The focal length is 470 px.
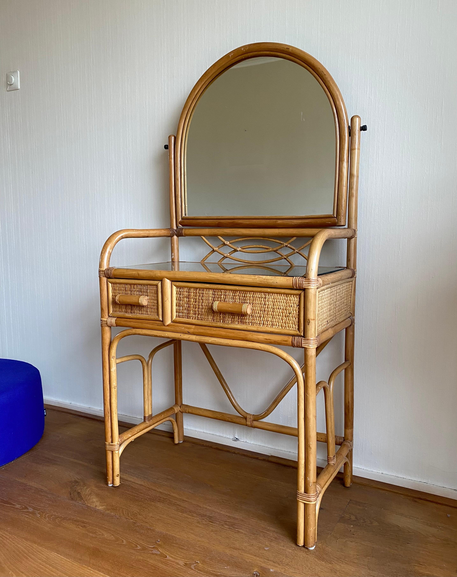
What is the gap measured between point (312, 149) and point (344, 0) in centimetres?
49

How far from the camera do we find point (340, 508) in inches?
59.5

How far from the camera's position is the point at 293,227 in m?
1.66

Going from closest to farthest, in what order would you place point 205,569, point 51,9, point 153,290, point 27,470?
point 205,569 → point 153,290 → point 27,470 → point 51,9

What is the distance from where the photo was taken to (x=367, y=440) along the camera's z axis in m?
1.70

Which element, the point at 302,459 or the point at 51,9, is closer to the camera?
the point at 302,459

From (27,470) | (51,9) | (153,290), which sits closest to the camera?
(153,290)

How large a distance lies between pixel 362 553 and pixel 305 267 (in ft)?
2.88

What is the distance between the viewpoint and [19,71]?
235cm

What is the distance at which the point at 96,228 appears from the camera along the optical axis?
221 centimetres

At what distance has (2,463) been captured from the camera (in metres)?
1.81

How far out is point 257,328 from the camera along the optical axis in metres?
1.31

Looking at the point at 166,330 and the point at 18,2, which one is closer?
the point at 166,330

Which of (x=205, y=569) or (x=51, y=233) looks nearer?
(x=205, y=569)

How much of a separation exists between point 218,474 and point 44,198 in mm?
1563

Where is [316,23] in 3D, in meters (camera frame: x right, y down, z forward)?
(0.30, -0.91, 1.62)

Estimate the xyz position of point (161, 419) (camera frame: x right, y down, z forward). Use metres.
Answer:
(-0.27, 0.52, 1.88)

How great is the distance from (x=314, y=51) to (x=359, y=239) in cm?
67

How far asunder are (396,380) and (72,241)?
1.58 m

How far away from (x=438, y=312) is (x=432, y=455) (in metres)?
0.48

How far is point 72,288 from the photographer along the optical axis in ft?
7.59

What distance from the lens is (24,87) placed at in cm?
234

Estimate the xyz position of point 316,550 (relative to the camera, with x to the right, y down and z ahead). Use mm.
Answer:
(245, 730, 1316)
